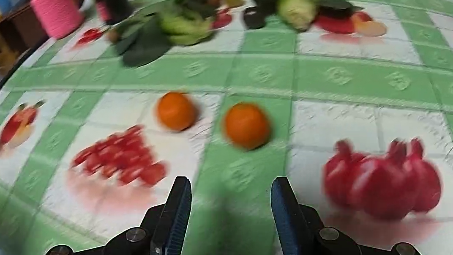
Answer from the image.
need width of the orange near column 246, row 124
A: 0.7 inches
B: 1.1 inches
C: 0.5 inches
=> B
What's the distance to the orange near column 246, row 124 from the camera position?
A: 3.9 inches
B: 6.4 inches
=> B
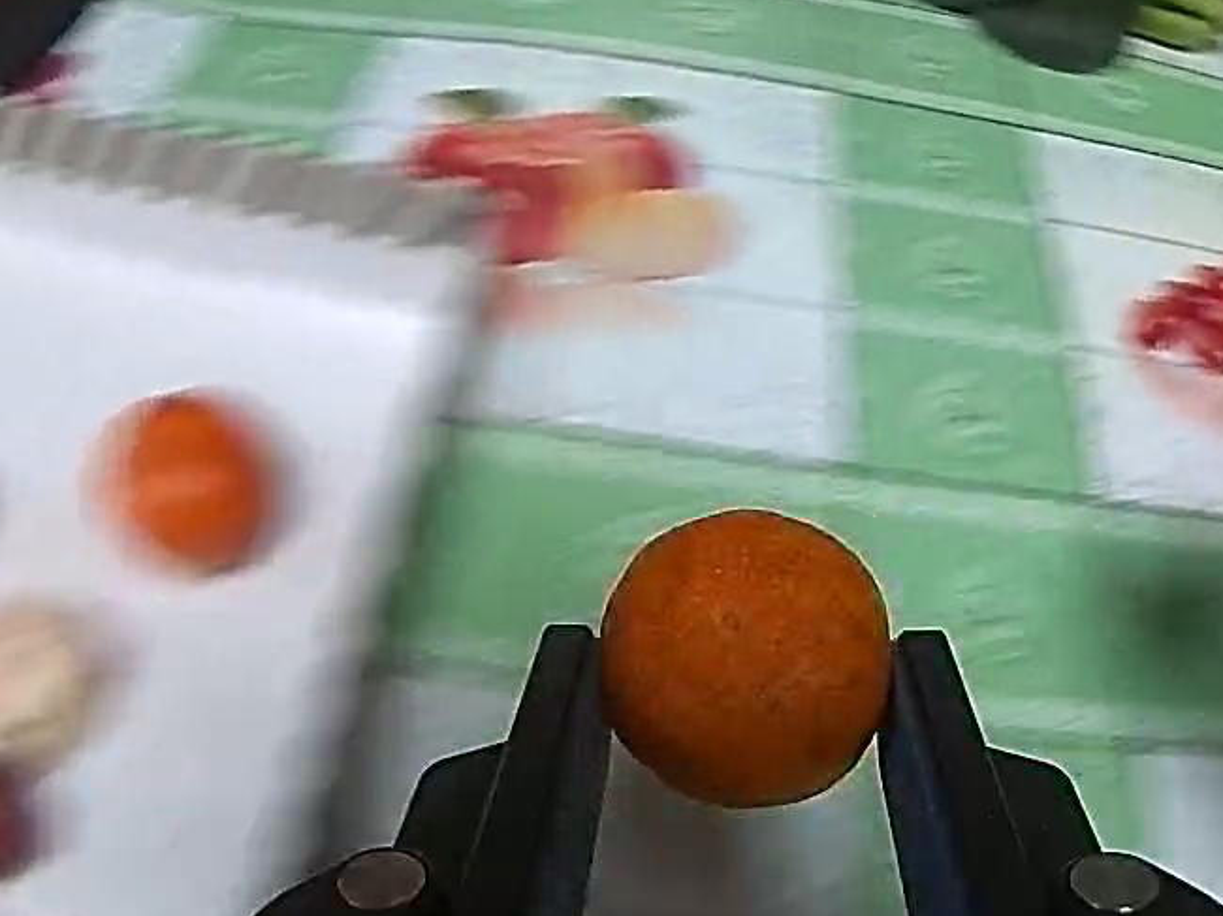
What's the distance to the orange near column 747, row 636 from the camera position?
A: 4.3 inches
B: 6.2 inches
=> A
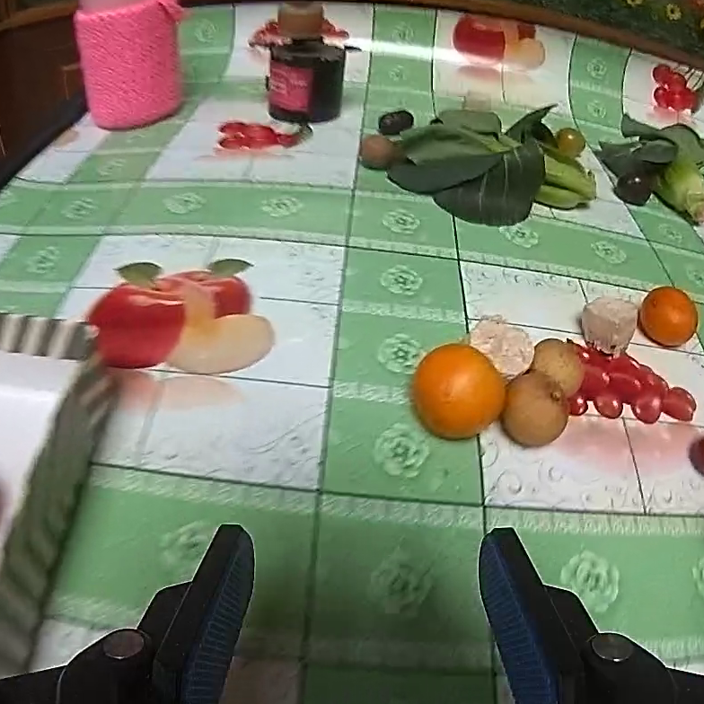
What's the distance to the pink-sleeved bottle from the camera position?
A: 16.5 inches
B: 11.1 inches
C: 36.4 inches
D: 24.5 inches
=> B
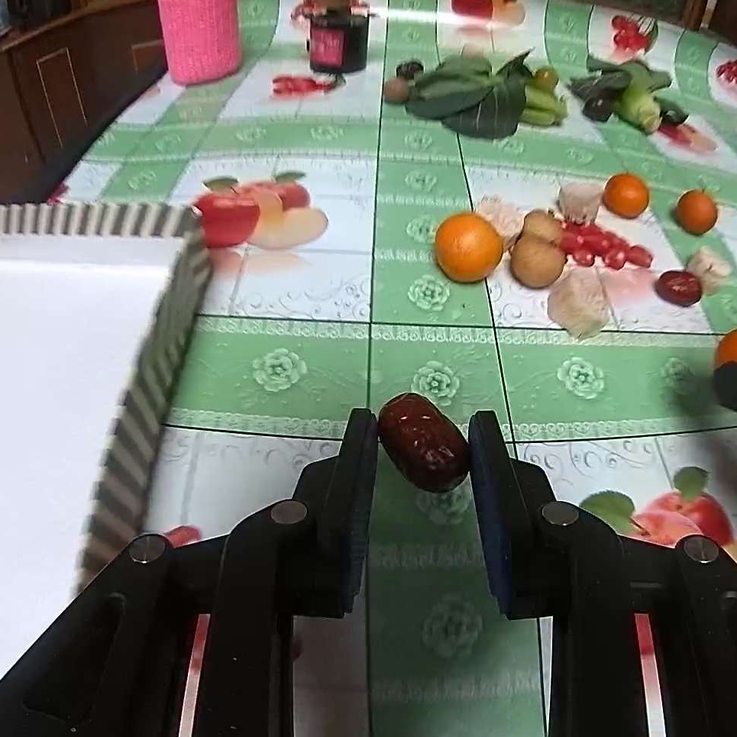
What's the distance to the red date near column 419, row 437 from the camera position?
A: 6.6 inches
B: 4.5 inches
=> B
